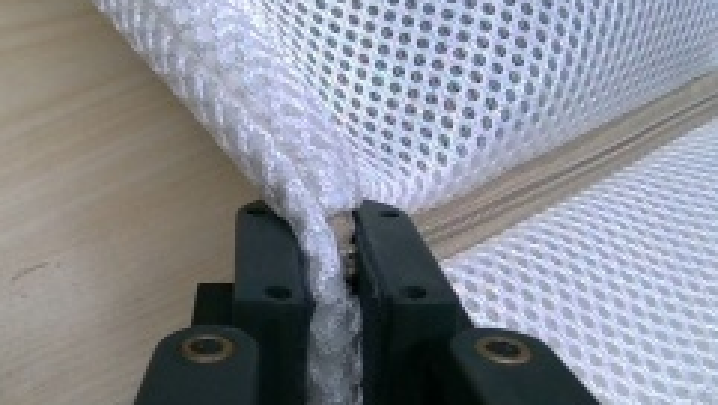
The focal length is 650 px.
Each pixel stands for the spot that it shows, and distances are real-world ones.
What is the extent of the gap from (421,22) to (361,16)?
0.016m

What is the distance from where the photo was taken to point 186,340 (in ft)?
0.246

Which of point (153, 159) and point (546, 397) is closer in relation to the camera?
point (546, 397)

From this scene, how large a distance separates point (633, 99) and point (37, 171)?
186 millimetres

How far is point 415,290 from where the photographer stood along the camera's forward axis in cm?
8.7

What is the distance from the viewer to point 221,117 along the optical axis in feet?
0.385

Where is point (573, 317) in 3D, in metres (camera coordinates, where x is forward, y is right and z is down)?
(0.175, 0.055, 0.030)

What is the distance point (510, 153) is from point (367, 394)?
0.113m

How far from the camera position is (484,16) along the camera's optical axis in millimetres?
182

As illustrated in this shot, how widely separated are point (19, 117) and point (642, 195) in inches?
7.34

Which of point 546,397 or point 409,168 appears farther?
point 409,168

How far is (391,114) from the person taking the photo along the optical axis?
0.169 meters

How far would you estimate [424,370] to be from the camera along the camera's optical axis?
84 mm

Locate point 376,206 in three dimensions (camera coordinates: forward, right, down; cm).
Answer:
(11.7, 0.3, 0.1)

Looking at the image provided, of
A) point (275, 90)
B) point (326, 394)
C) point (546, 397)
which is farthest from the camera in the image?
point (275, 90)

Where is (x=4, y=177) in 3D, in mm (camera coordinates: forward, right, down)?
(161, -93, -7)

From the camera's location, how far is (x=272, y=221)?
108 mm

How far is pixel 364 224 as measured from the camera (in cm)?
10.6

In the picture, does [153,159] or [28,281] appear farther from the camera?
[153,159]

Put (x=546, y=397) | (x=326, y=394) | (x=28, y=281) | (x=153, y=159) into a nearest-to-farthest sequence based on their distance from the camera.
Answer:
(x=546, y=397)
(x=326, y=394)
(x=28, y=281)
(x=153, y=159)

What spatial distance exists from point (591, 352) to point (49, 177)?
5.84 inches

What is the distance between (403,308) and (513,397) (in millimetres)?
19

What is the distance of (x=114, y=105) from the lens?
185 millimetres
